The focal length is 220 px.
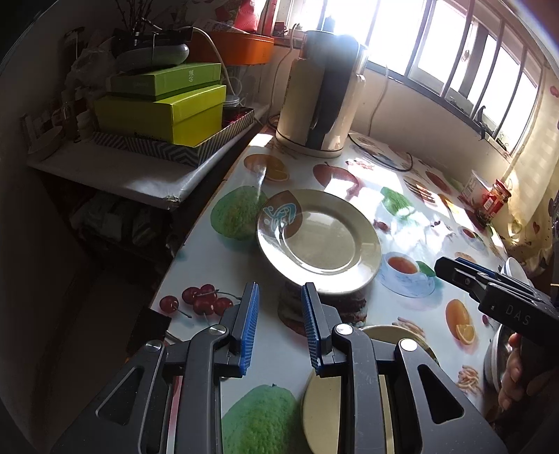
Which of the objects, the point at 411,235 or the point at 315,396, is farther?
the point at 411,235

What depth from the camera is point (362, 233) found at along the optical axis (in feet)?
0.822

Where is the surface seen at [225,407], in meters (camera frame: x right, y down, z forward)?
(-0.041, 0.137, 0.125)

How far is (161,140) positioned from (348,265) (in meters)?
0.329

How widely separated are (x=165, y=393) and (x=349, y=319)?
0.180 metres

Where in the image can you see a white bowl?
(515, 272)

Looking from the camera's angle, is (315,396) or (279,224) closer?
(315,396)

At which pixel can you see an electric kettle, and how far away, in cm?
(321, 94), 25.8 cm

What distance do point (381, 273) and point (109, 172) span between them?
44.7 centimetres

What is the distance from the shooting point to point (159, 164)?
300 mm

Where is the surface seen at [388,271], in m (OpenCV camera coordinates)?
(0.137, 0.046, 0.236)

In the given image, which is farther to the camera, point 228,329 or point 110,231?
point 110,231

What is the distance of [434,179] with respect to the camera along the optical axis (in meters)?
0.475

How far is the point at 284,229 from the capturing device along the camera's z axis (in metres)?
0.237

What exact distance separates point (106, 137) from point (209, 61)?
0.266 m

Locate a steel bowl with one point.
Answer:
(495,356)

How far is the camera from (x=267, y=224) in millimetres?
231

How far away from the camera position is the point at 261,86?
0.532m

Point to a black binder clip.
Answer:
[150, 328]

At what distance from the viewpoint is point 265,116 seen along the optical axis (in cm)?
53.9

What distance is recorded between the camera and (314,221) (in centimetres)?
25.7
